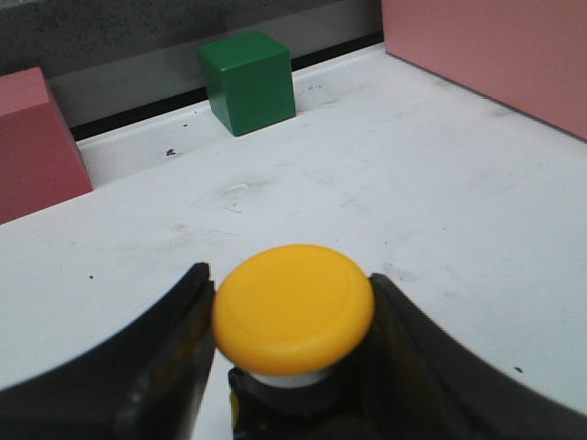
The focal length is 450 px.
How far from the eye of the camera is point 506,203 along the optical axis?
0.230m

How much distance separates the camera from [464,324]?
17.8 centimetres

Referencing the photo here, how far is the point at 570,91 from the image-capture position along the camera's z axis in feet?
0.825

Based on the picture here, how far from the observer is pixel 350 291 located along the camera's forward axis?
10.2cm

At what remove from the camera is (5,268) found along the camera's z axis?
0.230 metres

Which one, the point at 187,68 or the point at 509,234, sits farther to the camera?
the point at 187,68

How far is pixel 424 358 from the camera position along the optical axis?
2.99 inches

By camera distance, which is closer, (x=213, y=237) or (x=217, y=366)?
(x=217, y=366)

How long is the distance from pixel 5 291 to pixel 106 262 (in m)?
0.047

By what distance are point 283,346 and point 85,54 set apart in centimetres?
28.1

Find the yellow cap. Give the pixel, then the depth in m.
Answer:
(294, 308), 0.098 m

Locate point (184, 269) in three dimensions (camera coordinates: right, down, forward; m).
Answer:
(-0.053, 0.033, 0.217)

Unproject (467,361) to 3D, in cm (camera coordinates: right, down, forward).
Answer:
(2.9, 2.7, 7.5)

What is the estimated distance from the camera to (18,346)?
0.192 metres

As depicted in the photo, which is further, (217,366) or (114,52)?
(114,52)

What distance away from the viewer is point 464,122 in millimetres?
291

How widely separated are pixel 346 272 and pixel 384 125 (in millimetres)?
212

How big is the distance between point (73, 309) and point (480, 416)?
0.191 meters
